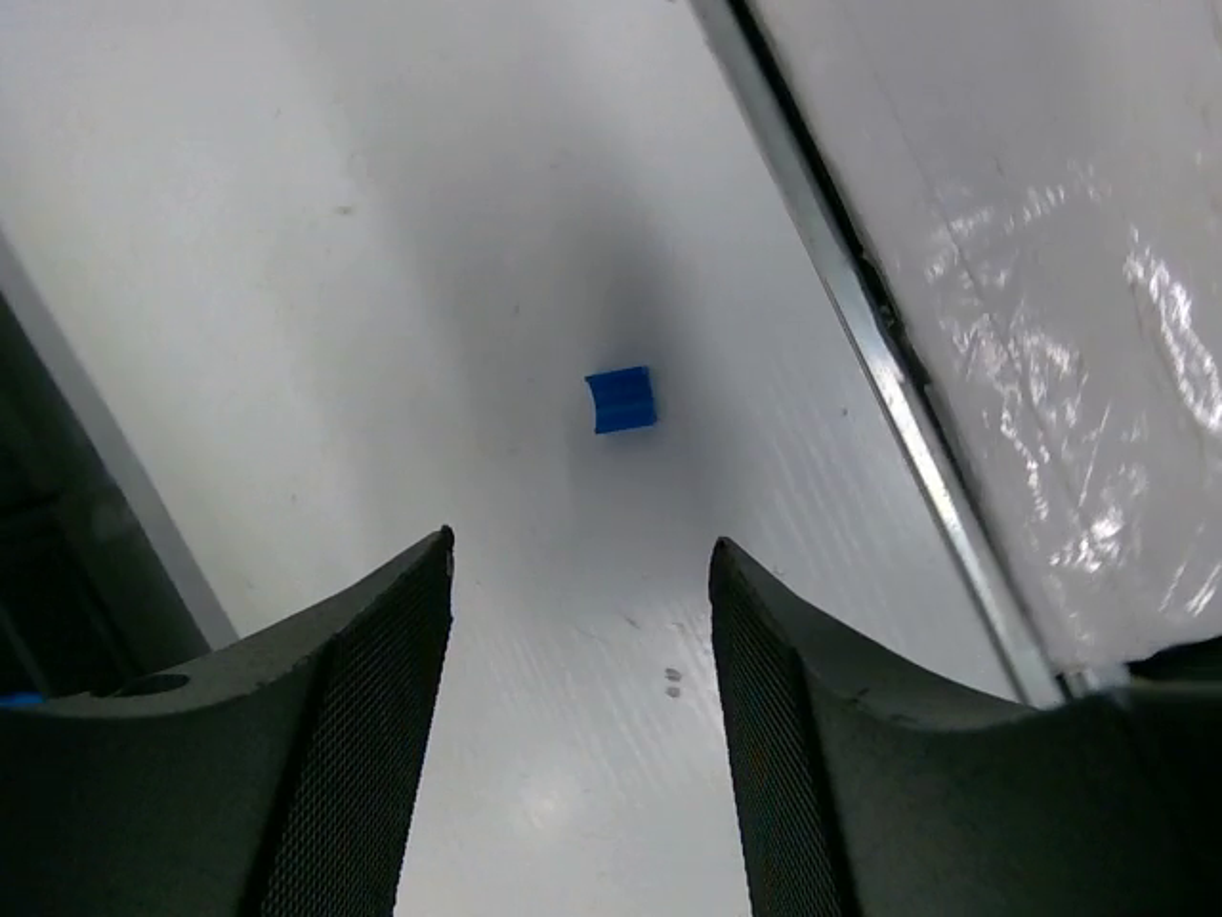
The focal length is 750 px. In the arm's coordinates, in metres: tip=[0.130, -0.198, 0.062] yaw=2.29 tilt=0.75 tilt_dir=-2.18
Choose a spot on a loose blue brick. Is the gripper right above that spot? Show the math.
Loose blue brick: pixel (619, 400)
Spot straight below the gripper: (637, 494)
Error right in the image: about -0.005 m
Error up in the image: about 0.026 m
Image right, in the arm's axes = (cos(yaw), sin(yaw)) = (cos(2.29), sin(2.29)) = (-0.659, 0.752)
Image up, in the arm's axes = (-sin(yaw), cos(yaw)) = (-0.752, -0.659)
Move = error right * image right + error up * image up = -0.005 * (-0.659, 0.752) + 0.026 * (-0.752, -0.659) = (-0.016, -0.021) m
New position = tip + move = (0.130, -0.198) + (-0.016, -0.021) = (0.114, -0.219) m
Length of the move = sqrt((-0.016)^2 + (-0.021)^2) = 0.026 m
Lined up (within 0.02 m)? 0.026 >= 0.02, so no
